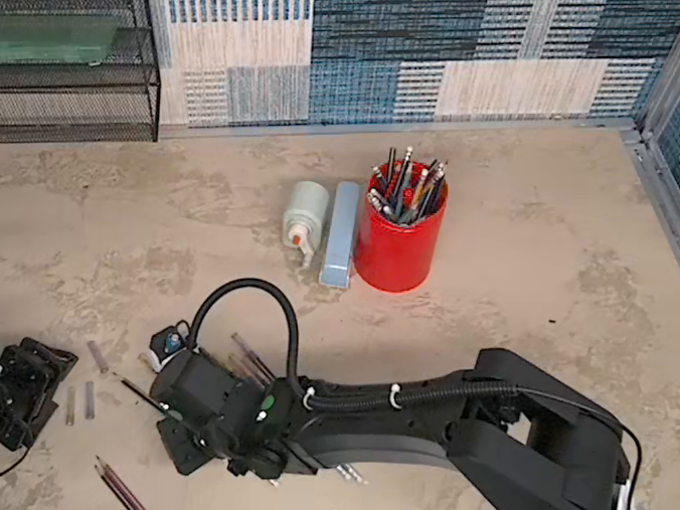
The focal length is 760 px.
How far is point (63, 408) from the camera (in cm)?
94.3
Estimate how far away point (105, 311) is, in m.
1.03
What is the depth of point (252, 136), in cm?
125.6
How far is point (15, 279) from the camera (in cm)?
106.1
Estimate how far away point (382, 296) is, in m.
1.03
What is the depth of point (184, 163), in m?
1.20
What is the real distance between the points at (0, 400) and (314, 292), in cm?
43.3
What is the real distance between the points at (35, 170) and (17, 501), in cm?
51.2
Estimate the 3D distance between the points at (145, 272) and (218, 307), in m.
0.28
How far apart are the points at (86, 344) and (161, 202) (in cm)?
25.2
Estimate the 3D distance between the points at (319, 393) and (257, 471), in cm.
9.6
